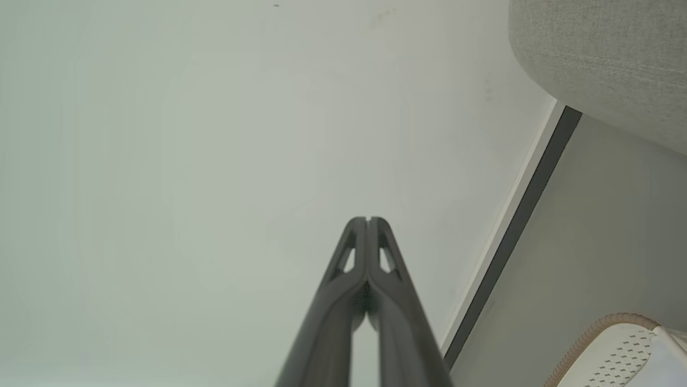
whats closer to the camera pixel x=607, y=40 or pixel x=313, y=88
Options: pixel x=607, y=40 | pixel x=313, y=88
Answer: pixel x=607, y=40
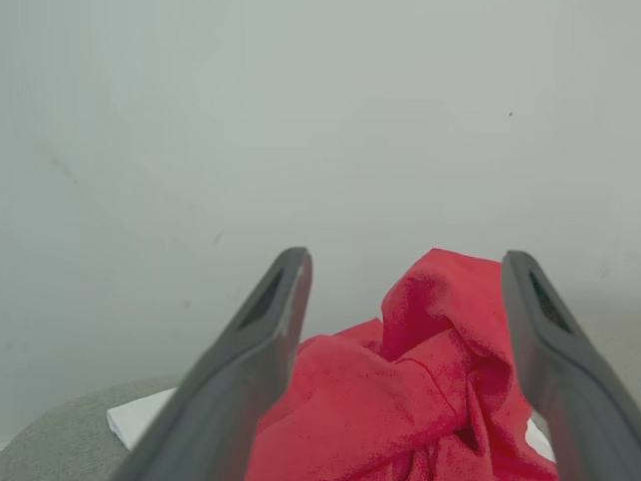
whats closer to the camera pixel x=154, y=279 or pixel x=141, y=89
Options: pixel x=154, y=279 | pixel x=141, y=89
Answer: pixel x=141, y=89
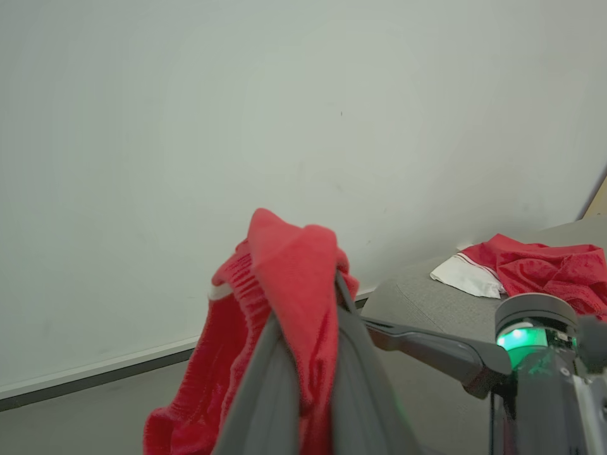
whats closer to the camera pixel x=570, y=137 or pixel x=265, y=83
Options: pixel x=265, y=83 | pixel x=570, y=137
Answer: pixel x=265, y=83
